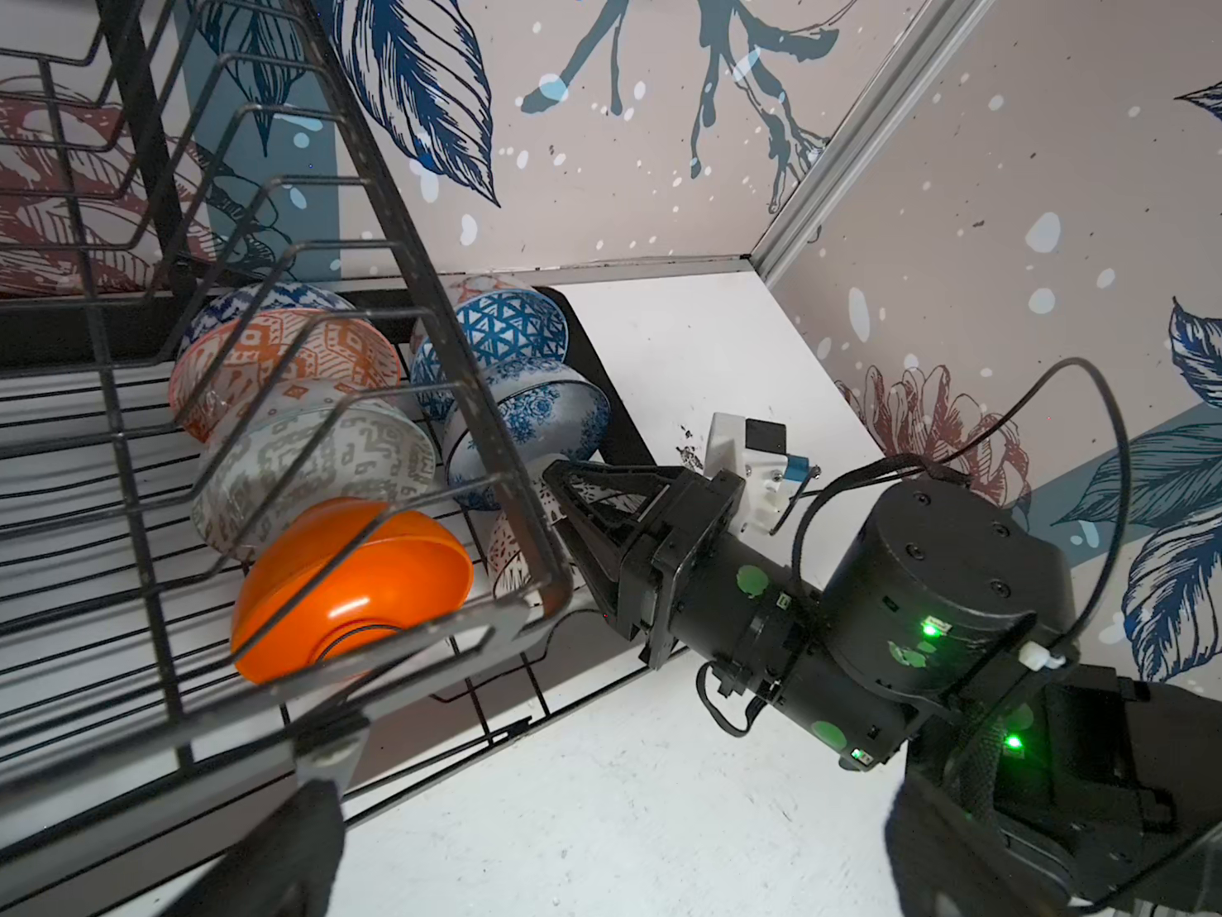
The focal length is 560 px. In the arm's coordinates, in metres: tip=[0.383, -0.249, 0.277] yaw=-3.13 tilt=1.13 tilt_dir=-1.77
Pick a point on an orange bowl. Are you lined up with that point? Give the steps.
Orange bowl: at (429, 560)
Where the gripper would land if lowered straight down: (400, 878)
Error right in the image ≈ -0.022 m, after correcting for the viewing angle (in raw pixels, the point is right of the landing spot)
Error up in the image ≈ 0.127 m
Image right, in the arm's axes = (cos(yaw), sin(yaw)) = (cos(-3.13), sin(-3.13)) = (-1.000, -0.012)
Image up, in the arm's axes = (-sin(yaw), cos(yaw)) = (0.012, -1.000)
Move = error right * image right + error up * image up = -0.022 * (-1.000, -0.012) + 0.127 * (0.012, -1.000) = (0.024, -0.127) m
Target = tip + move = (0.383, -0.249) + (0.024, -0.127) = (0.407, -0.376) m
Distance to move = sqrt(0.024^2 + (-0.127)^2) = 0.129 m
Lined up (within 0.02 m)? 0.129 >= 0.02, so no
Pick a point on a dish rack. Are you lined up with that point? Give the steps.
Dish rack: at (49, 732)
Where the gripper would land if lowered straight down: (400, 878)
Error right in the image ≈ -0.169 m
Error up in the image ≈ 0.053 m
Image right, in the arm's axes = (cos(yaw), sin(yaw)) = (cos(-3.13), sin(-3.13)) = (-1.000, -0.012)
Image up, in the arm's axes = (-sin(yaw), cos(yaw)) = (0.012, -1.000)
Move = error right * image right + error up * image up = -0.169 * (-1.000, -0.012) + 0.053 * (0.012, -1.000) = (0.170, -0.051) m
Target = tip + move = (0.383, -0.249) + (0.170, -0.051) = (0.553, -0.300) m
Distance to move = sqrt(0.170^2 + (-0.051)^2) = 0.177 m
Lined up (within 0.02 m)? 0.177 >= 0.02, so no
